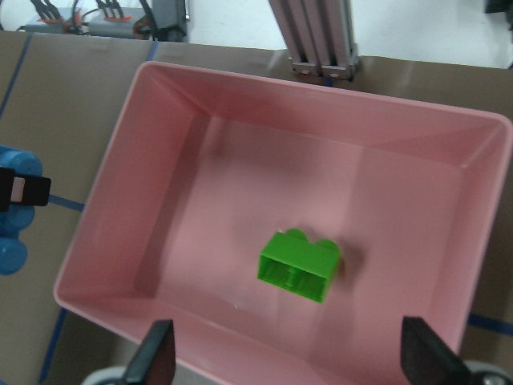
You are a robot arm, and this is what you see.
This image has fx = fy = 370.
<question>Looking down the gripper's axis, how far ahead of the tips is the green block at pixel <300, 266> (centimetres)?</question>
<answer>16.8 cm along the approach axis.</answer>
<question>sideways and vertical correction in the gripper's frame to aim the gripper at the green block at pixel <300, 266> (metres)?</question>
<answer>The gripper should go 0.025 m to the right and 0.027 m down.</answer>
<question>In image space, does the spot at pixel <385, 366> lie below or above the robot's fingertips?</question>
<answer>The spot at pixel <385, 366> appears below the robot's fingertips in the 2D image.</answer>
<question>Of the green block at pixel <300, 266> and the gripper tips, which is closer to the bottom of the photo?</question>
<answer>The gripper tips are nearer the bottom of the photo than the green block at pixel <300, 266>.</answer>
